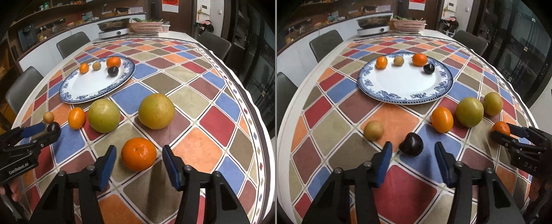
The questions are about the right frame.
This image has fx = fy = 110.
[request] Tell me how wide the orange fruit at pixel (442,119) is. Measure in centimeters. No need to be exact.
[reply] 4
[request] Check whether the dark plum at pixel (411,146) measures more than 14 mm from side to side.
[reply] Yes.
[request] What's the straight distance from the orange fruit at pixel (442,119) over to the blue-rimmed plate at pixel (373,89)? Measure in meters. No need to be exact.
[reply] 0.13
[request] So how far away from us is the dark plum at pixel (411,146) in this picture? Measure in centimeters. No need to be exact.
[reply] 12
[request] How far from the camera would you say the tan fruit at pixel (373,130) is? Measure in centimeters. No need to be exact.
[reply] 12
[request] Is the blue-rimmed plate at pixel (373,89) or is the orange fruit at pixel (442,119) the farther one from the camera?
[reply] blue-rimmed plate
